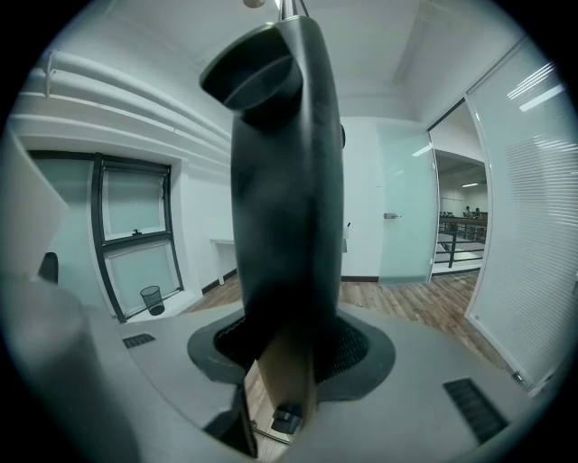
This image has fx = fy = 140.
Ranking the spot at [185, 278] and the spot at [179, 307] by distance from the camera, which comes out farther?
spot at [185, 278]
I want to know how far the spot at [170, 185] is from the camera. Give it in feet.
4.5
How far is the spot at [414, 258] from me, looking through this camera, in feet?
5.1
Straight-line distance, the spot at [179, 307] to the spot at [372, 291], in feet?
8.1
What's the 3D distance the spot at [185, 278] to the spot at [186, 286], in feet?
0.4
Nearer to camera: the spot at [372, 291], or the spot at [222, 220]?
spot at [372, 291]
